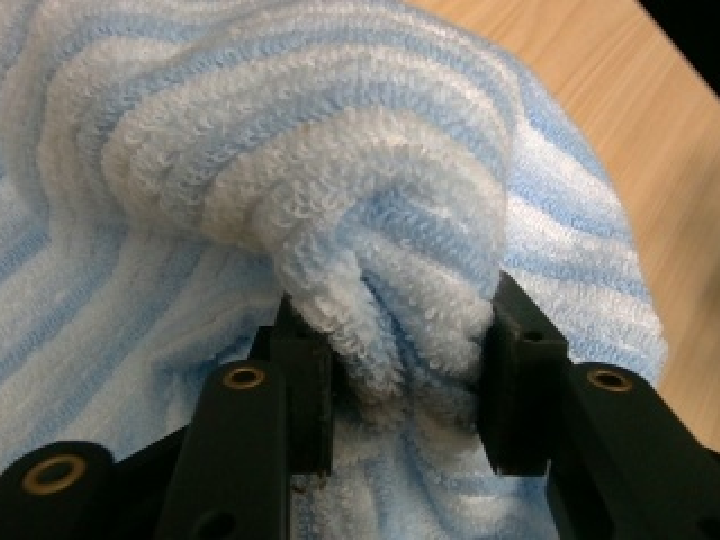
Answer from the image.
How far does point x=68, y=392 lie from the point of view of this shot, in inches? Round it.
Around 5 inches.
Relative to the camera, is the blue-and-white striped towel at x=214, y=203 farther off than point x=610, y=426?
Yes.
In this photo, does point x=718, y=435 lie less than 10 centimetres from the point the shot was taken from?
No.
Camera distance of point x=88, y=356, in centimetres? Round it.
Around 12 centimetres.
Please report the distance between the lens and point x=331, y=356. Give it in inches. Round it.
Around 3 inches.
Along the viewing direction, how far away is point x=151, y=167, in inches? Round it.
Around 3 inches.
